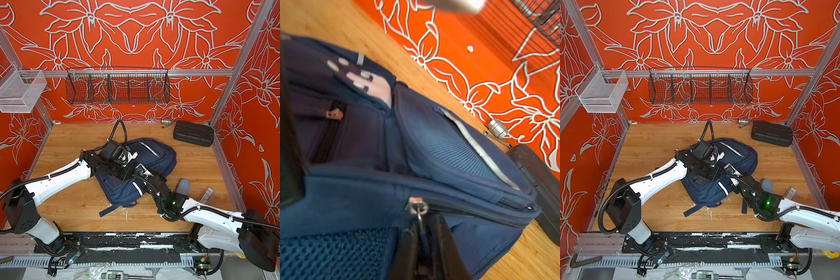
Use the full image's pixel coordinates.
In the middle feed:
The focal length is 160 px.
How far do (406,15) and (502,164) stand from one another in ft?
1.84

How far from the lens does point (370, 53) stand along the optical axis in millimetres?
435

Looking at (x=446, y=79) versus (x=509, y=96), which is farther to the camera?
(x=446, y=79)

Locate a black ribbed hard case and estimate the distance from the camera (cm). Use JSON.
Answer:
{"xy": [552, 201], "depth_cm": 37.4}

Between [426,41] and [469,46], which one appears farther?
[426,41]

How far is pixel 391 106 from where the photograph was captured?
195 mm

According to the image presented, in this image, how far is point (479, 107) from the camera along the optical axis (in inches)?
21.98

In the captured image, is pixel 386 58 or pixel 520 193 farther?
pixel 386 58

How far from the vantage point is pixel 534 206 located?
0.454ft

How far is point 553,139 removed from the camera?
49.9 cm

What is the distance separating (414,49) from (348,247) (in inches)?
23.38

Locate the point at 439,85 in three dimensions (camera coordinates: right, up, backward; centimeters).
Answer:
(7.0, 17.9, -53.7)

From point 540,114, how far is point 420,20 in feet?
1.58

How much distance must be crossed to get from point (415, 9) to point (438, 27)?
3.68 inches

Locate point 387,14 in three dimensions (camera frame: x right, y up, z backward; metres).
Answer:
(-0.110, 0.408, -0.537)

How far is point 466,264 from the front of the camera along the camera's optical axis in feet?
0.43

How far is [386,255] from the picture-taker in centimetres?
9.1

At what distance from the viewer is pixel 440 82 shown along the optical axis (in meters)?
0.57
